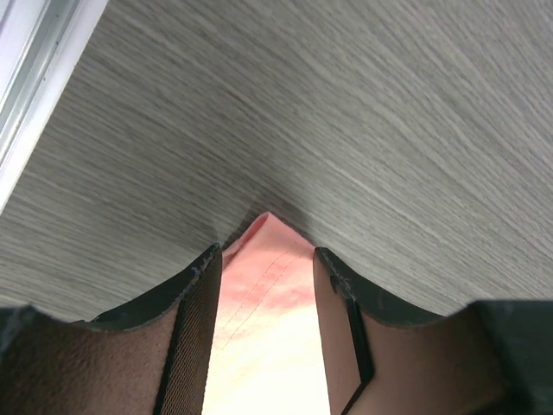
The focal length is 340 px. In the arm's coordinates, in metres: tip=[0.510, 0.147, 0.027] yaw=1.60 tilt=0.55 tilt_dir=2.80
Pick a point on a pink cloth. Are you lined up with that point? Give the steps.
Pink cloth: pixel (265, 367)
Spot straight below the gripper: (266, 244)
Offset right in the image ≈ 0.001 m
Offset up in the image ≈ -0.079 m
Image right, in the arm's axes = (cos(yaw), sin(yaw)) = (cos(1.60), sin(1.60)) = (-0.029, 1.000)
Image up, in the arm's axes = (-sin(yaw), cos(yaw)) = (-1.000, -0.029)
Move = offset right * image right + offset up * image up = 0.001 * (-0.029, 1.000) + (-0.079) * (-1.000, -0.029) = (0.079, 0.003) m
Goal = tip + move = (0.510, 0.147) + (0.079, 0.003) = (0.589, 0.150) m
Distance to move = sqrt(0.079^2 + 0.003^2) = 0.079 m
Lined up (within 0.02 m)? 0.079 >= 0.02, so no
